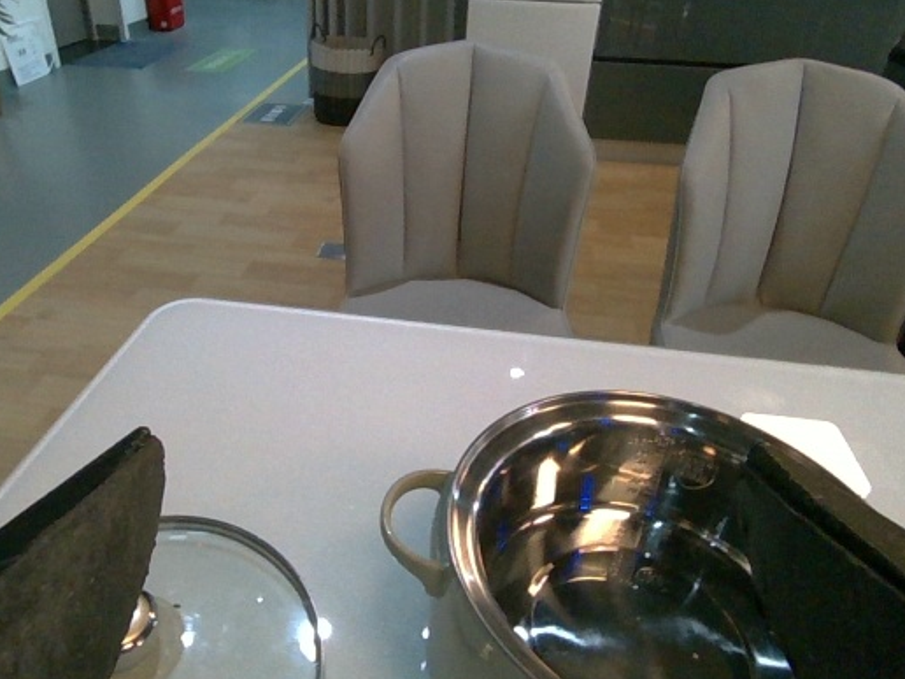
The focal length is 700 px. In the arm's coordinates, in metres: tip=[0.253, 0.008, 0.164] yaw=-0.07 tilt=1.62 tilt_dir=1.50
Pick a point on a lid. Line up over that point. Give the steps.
Lid: pixel (234, 643)
Going straight down, the gripper lands: below the picture
Gap right in the picture ≈ -0.102 m
Gap up in the picture ≈ 0.233 m
Picture right, in the arm's axes = (cos(yaw), sin(yaw)) = (cos(-0.07), sin(-0.07)) = (0.998, -0.070)
Picture up, in the arm's axes = (-sin(yaw), cos(yaw)) = (0.070, 0.998)
Move = gap right × picture right + gap up × picture up = -0.102 × (0.998, -0.070) + 0.233 × (0.070, 0.998) = (-0.085, 0.240) m
Goal = tip + move = (0.253, 0.008) + (-0.085, 0.240) = (0.168, 0.248) m
Length of the move = √((-0.085)² + 0.240²) = 0.255 m
Lined up before moving (within 0.02 m)? 0.255 ≥ 0.02, so no
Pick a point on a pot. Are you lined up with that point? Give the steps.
Pot: pixel (588, 572)
Going straight down, the gripper lands: below the picture
Gap right in the picture ≈ 0.132 m
Gap up in the picture ≈ 0.249 m
Picture right, in the arm's axes = (cos(yaw), sin(yaw)) = (cos(-0.07), sin(-0.07)) = (0.998, -0.070)
Picture up, in the arm's axes = (-sin(yaw), cos(yaw)) = (0.070, 0.998)
Move = gap right × picture right + gap up × picture up = 0.132 × (0.998, -0.070) + 0.249 × (0.070, 0.998) = (0.149, 0.239) m
Goal = tip + move = (0.253, 0.008) + (0.149, 0.239) = (0.402, 0.247) m
Length of the move = √(0.149² + 0.239²) = 0.282 m
Lined up (within 0.02 m)? 0.282 ≥ 0.02, so no
